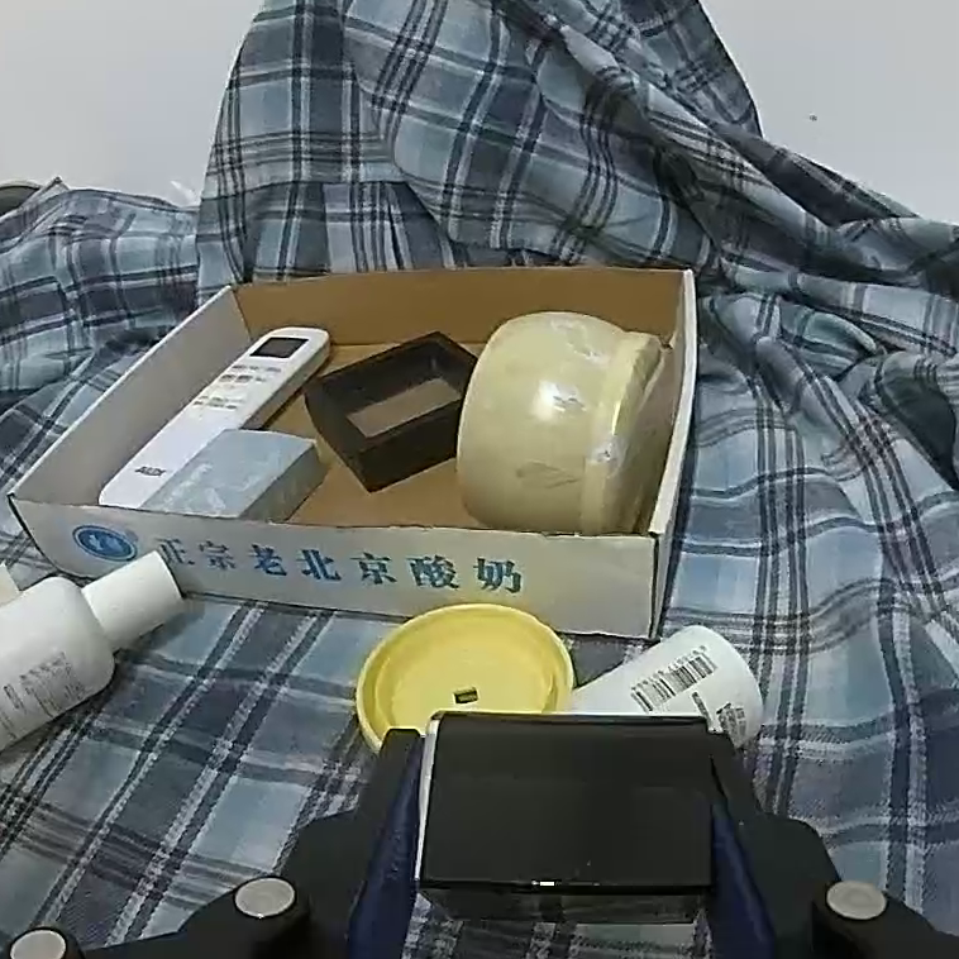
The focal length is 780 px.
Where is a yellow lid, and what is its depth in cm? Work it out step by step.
Location: (471, 657)
Opposite edges: (357, 689), (565, 646)
Apparent size = sqrt((565 - 357)**2 + (689 - 646)**2) = 212 px
True size ~ 5.7 cm
Depth = focal length * true size / apparent size = 780 * 5.7 / 212 = 21.0 cm
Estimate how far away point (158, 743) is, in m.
0.204
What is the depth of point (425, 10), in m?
0.279
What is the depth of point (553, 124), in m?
0.301
